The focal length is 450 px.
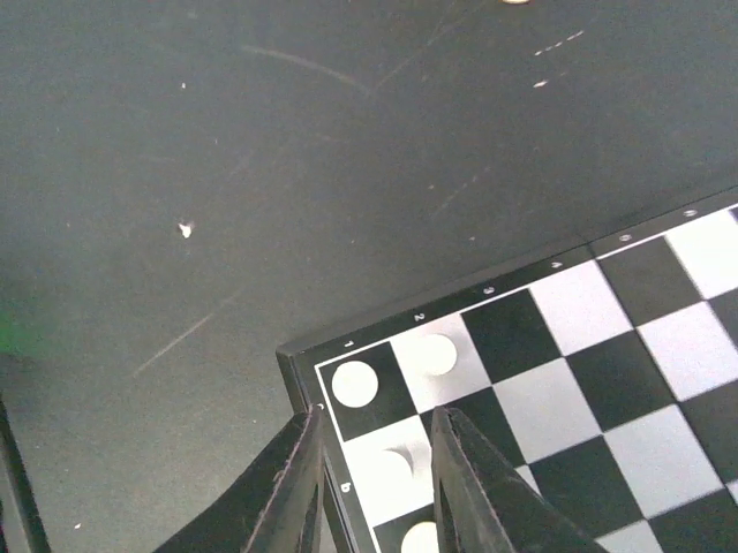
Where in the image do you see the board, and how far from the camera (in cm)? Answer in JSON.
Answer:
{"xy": [600, 334], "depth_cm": 18.3}

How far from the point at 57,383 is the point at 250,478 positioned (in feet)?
0.633

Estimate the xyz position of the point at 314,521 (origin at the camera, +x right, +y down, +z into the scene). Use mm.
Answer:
(-10, 46, 85)

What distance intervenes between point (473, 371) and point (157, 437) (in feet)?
0.458

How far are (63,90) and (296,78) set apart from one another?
13.7cm

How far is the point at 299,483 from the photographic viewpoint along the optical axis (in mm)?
71

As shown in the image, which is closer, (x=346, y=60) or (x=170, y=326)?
(x=170, y=326)

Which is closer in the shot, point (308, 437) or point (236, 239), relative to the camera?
point (308, 437)

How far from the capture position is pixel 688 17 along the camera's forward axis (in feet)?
0.805

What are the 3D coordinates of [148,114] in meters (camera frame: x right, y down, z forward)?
(-0.120, -0.091, 0.249)

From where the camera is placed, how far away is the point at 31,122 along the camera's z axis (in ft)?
0.830

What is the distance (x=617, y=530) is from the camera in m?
0.162

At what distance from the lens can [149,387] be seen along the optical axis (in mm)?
204

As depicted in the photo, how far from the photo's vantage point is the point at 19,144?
249 mm

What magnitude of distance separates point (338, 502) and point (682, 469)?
0.129 m

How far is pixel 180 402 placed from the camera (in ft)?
0.659

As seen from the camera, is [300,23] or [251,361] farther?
[300,23]

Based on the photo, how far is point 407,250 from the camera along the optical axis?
21.5cm
